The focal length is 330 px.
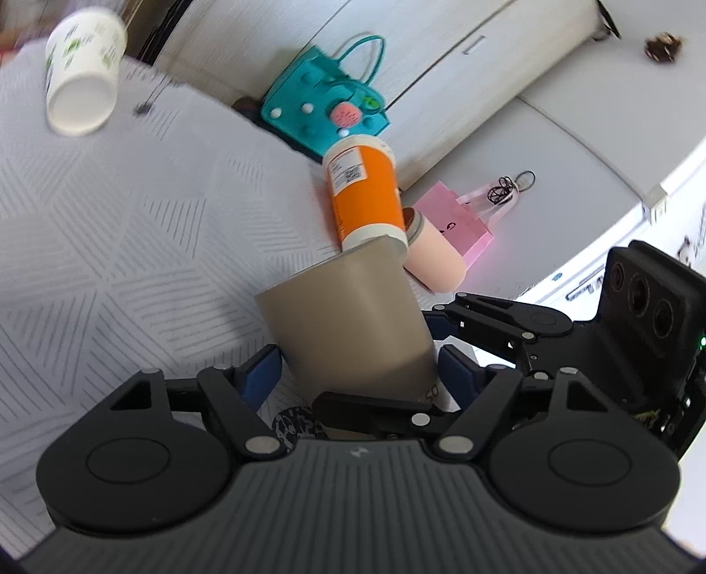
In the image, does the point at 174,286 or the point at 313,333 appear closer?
the point at 313,333

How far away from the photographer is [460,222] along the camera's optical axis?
1.01 m

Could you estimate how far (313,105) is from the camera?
0.73m

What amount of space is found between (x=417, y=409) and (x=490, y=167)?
3.779ft

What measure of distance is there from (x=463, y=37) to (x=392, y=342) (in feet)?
3.54

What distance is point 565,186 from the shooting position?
32.97 inches

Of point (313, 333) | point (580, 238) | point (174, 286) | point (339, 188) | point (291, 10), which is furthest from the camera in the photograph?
point (580, 238)

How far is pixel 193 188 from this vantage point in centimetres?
21.0

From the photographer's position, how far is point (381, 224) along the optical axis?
0.920 feet

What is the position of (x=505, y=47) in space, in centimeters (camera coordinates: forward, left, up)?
(85.7, -51.3, 77.9)

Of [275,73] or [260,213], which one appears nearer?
[260,213]

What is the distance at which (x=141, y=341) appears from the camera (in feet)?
0.42

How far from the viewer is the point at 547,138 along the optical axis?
3.048ft

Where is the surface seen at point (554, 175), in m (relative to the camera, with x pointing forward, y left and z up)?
(0.877, -0.625, 0.310)

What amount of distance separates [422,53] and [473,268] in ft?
2.31

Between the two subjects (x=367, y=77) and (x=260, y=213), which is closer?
(x=260, y=213)

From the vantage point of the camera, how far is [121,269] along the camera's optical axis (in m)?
0.14

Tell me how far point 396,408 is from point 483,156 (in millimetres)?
1204

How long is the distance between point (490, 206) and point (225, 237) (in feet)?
3.10

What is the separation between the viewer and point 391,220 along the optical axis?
287mm

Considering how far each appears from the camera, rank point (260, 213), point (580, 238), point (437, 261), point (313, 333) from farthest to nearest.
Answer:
point (580, 238)
point (437, 261)
point (260, 213)
point (313, 333)

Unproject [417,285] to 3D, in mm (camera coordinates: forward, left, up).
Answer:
(399, -74, -15)

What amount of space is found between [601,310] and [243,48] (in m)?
0.95
